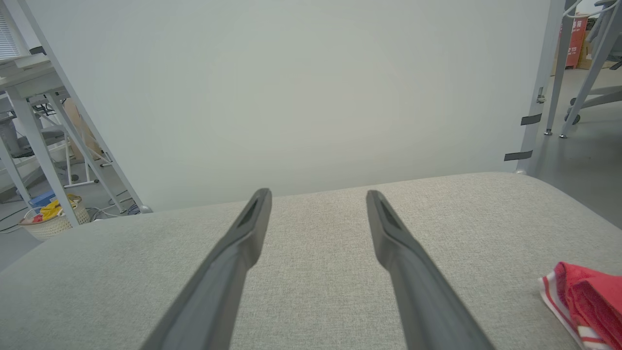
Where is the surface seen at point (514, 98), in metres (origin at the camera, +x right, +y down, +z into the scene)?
(0.469, -0.176, 0.527)

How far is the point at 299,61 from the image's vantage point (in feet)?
1.791

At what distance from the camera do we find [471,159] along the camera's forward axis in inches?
24.03

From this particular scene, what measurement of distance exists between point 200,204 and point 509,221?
80.5 centimetres

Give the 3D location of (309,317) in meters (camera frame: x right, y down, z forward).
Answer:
(0.000, 0.145, 0.241)

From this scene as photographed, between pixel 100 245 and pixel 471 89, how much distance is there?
83.6 cm

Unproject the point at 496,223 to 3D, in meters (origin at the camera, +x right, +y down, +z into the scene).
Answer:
(0.245, 0.064, 0.307)

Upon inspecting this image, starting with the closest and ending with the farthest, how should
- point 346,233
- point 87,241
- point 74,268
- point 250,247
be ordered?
point 250,247, point 346,233, point 74,268, point 87,241

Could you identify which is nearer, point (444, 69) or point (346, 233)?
point (346, 233)

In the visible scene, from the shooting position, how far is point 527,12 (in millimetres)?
449

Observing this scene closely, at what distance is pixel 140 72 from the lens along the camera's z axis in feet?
1.979

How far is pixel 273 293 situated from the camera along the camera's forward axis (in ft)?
0.893

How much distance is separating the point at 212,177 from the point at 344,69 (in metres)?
0.497

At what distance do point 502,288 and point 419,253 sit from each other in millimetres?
242

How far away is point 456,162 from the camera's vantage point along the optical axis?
2.032 feet

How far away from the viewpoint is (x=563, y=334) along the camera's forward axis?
0.610 feet

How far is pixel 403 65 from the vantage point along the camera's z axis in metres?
0.525

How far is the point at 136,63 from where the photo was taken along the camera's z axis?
0.592 meters

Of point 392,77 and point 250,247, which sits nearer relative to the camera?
point 250,247

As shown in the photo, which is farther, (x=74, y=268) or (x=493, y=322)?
(x=74, y=268)

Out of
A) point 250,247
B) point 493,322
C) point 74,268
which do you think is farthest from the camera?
point 74,268

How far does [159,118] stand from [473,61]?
0.797 meters

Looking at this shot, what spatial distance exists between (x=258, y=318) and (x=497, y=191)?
1.293ft
